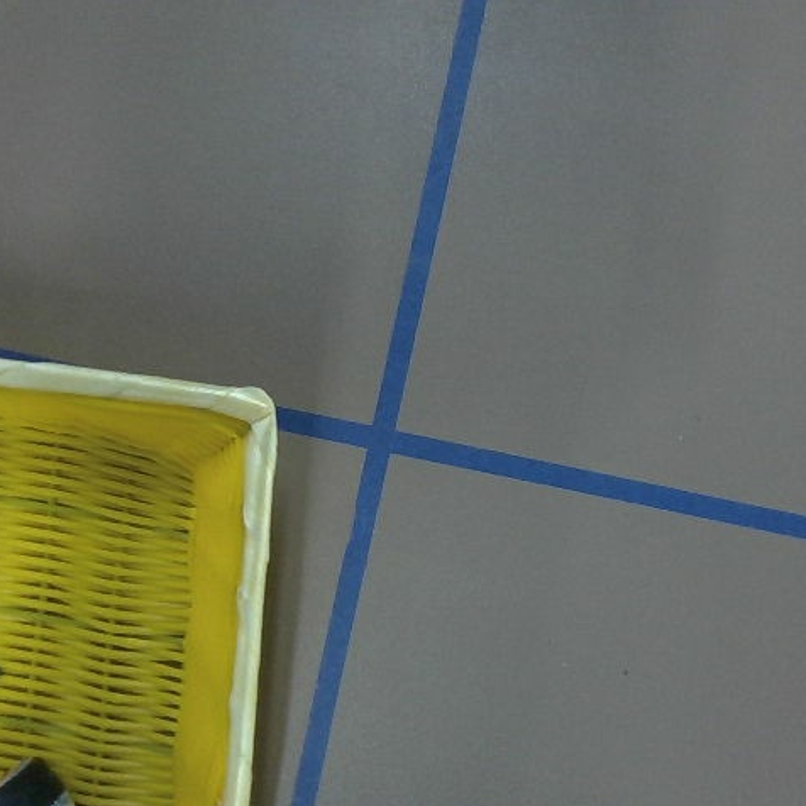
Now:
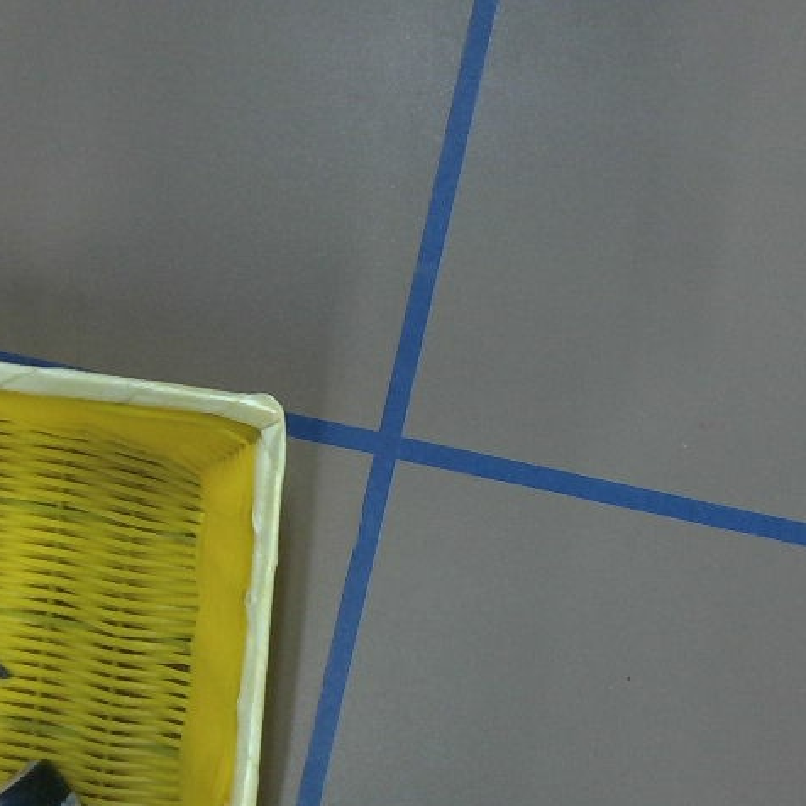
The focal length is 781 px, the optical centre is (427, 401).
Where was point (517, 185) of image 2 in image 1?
[510, 175]
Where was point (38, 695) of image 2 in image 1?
[30, 693]
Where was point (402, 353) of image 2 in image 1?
[395, 345]
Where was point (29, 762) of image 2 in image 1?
[22, 761]
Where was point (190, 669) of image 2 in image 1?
[183, 666]
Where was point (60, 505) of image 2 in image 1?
[51, 501]
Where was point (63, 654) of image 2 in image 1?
[56, 652]
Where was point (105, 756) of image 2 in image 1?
[99, 753]
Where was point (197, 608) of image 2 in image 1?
[189, 605]
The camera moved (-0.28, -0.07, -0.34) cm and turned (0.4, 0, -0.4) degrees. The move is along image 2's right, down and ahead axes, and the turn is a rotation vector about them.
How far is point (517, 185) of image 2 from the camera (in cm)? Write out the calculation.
Same point in image 1: (510, 175)
Lens distortion: small
With the camera's turn undone = (510, 175) rotated by (-0.4, 0, 0.4) degrees = (511, 181)
Shift in x = 511 - 517 = -6 px, too small to triangulate
Estimated depth: about 34.4 cm
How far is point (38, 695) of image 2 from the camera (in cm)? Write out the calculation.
Same point in image 1: (30, 693)
Lens distortion: small
With the camera's turn undone = (30, 693) rotated by (-0.4, 0, 0.4) degrees = (27, 696)
Shift in x = 27 - 38 = -11 px
Pixels from centre = 27 - 427 = -400 px
Depth = (focal length * move right - pixels from centre * move ahead) / shift = (781 * (-0.28) - (-400) * (-0.34)) / (-11) = (-218.68 - 136) / (-11) = -354.68 / (-11) = 32.2 cm
